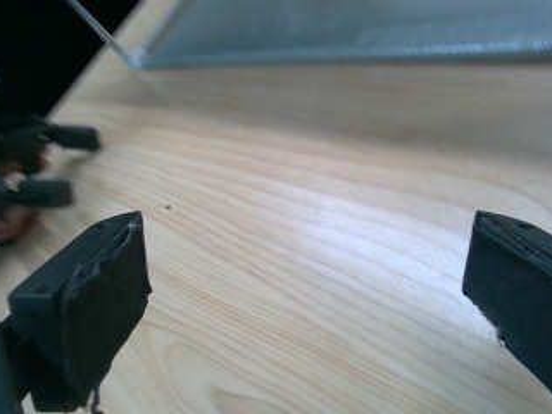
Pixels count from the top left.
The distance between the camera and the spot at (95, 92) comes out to 18.9 inches.
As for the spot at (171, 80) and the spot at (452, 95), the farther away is the spot at (171, 80).
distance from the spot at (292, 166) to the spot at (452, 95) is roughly 3.6 inches
